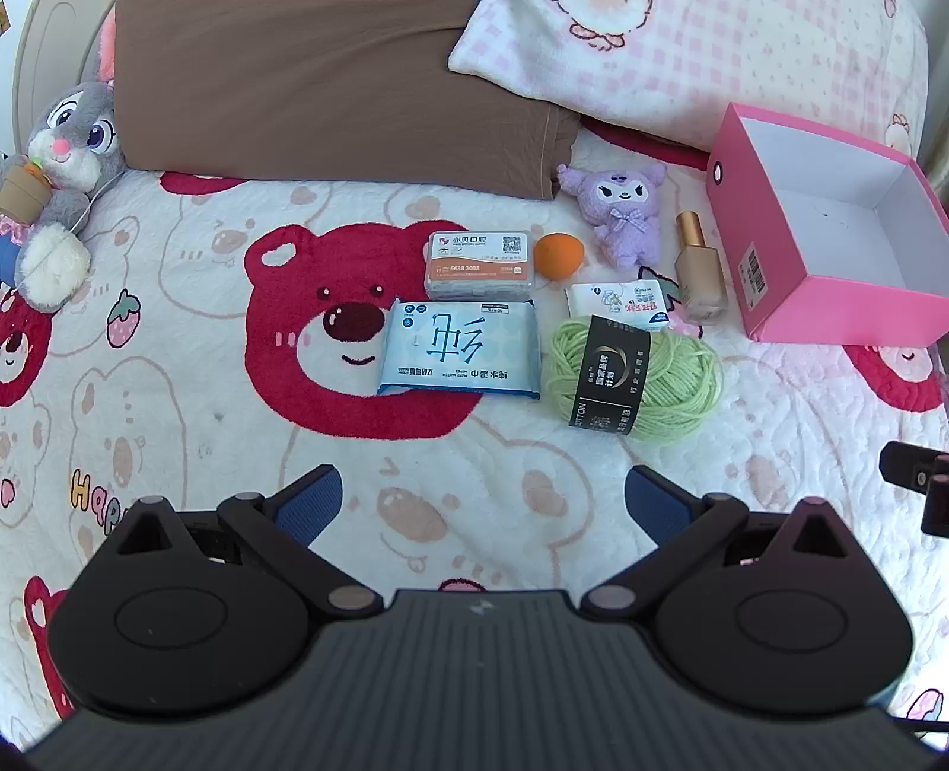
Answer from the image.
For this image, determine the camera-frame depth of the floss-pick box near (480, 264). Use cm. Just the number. 35
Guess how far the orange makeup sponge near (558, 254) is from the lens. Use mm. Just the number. 356
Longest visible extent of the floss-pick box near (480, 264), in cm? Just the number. 9
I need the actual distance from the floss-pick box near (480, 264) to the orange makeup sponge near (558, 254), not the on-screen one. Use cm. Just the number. 7
